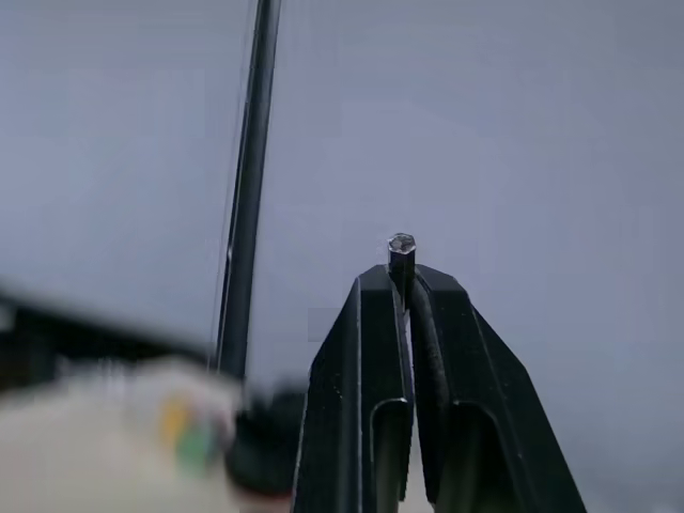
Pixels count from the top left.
How much extra depth does point (280, 192) have over point (432, 352) (inches)? Answer in a sentence.
Depth difference is 31.3 inches.
Point (222, 273) and point (356, 310): which of them is farther from the lens? Answer in a sentence.
The farther one is point (222, 273).
How far away from the viewer does point (235, 242) sit (inches)? Tell me briefly.
Maybe 36.5 inches.
From where this photo was taken, how far away is point (350, 308) (inches)? Answer in a sentence.
It's 3.1 inches away.
Check whether the distance from the camera to point (377, 274) exceeds 2 inches.
Yes
Estimate, in the real 3D scene, the distance from point (222, 273) to point (432, 352). Give it in inches. Tell me briefly.
roughly 37.4 inches
